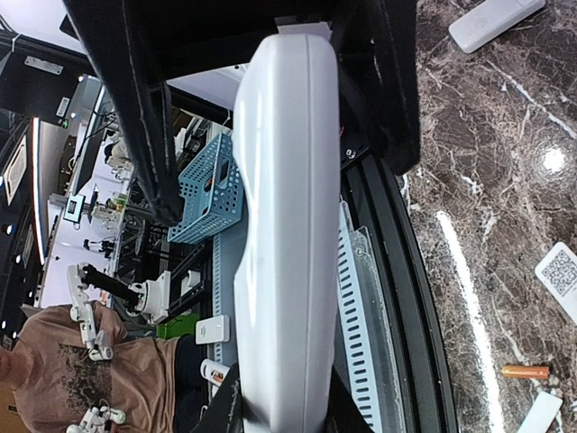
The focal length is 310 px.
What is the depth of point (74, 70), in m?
0.610
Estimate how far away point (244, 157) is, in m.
0.066
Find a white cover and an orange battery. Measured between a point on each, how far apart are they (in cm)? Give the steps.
White cover: pixel (285, 135), depth ≈ 5.6 cm
Orange battery: pixel (521, 372), depth ≈ 17.7 cm
Difference across the image ≈ 24.4 cm
Depth difference = 17.7 - 5.6 = 12.1 cm
Total distance = √(difference across the image² + depth difference²) = √(24.4² + 12.1²) = 27.2 cm
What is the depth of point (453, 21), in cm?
32.1
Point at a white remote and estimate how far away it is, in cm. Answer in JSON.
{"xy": [493, 17], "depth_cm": 25.0}
